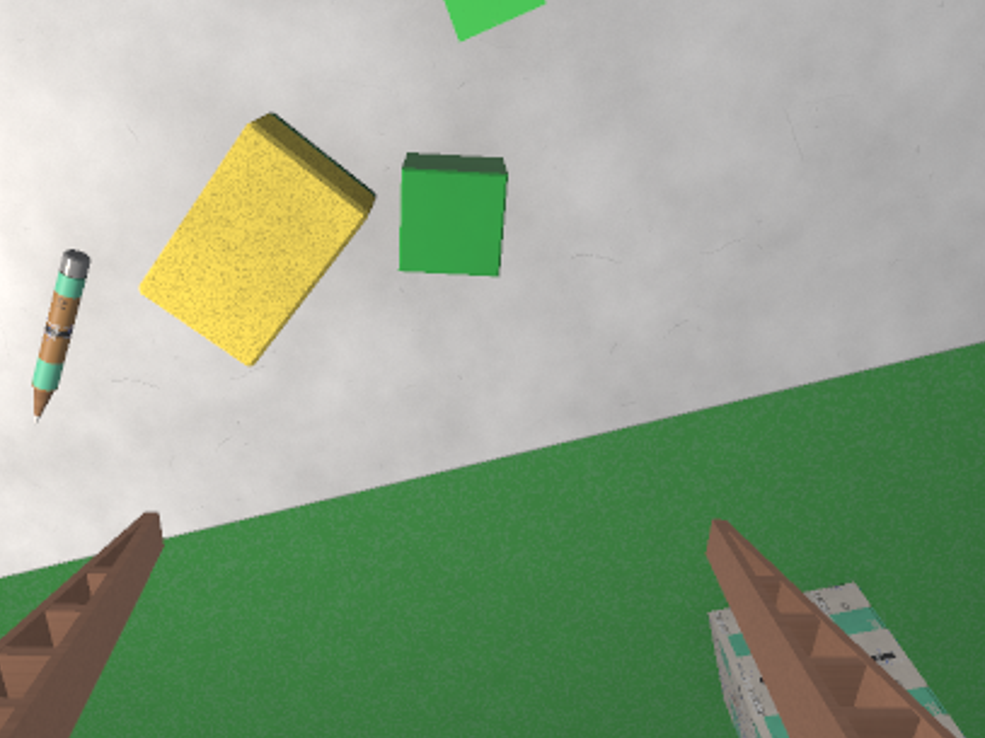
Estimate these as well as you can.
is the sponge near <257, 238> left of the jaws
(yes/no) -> Yes.
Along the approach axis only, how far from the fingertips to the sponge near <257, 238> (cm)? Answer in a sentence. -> Only counting the approach direction, the sponge near <257, 238> is forward of the fingertip plane by 20.2 centimetres.
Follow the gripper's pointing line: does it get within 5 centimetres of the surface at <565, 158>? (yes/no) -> No.
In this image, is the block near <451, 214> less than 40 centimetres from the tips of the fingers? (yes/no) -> Yes.
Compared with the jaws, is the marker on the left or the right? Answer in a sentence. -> Aligning the TCP with the marker requires a shift to the left.
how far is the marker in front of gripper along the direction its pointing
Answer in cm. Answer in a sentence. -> The marker lies ahead of the gripper tips, along the gripper axis, by 23.3 centimetres.
